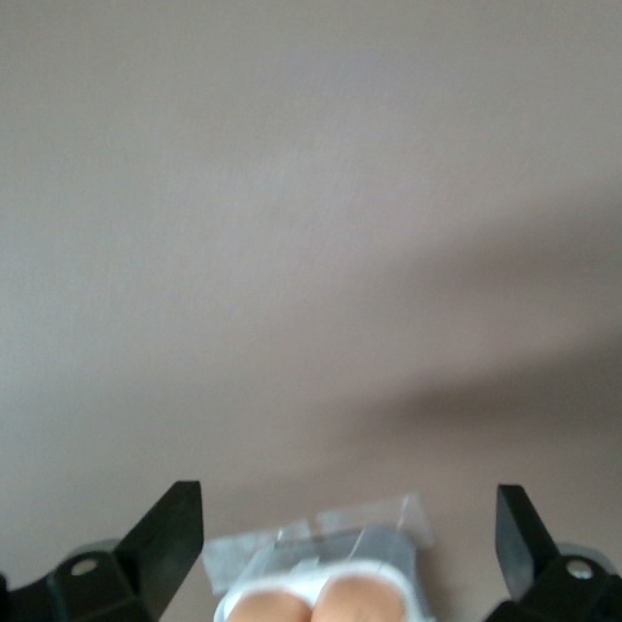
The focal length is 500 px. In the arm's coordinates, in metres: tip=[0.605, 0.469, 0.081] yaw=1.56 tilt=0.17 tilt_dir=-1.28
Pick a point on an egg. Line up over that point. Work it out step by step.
Egg: pixel (350, 599)
Where the gripper would land: (390, 405)
Gap right in the picture ≈ -0.015 m
Gap up in the picture ≈ -0.083 m
Picture right, in the arm's axes = (cos(yaw), sin(yaw)) = (cos(1.56), sin(1.56)) = (0.011, 1.000)
Picture up, in the arm's axes = (-sin(yaw), cos(yaw)) = (-1.000, 0.011)
Move = gap right · picture right + gap up · picture up = -0.015 · (0.011, 1.000) + (-0.083) · (-1.000, 0.011) = (0.083, -0.016) m
Goal = tip + move = (0.605, 0.469) + (0.083, -0.016) = (0.688, 0.453) m
Length of the move = √(0.083² + (-0.016)²) = 0.085 m
Lined up before the move (within 0.02 m)? 0.085 ≥ 0.02, so no
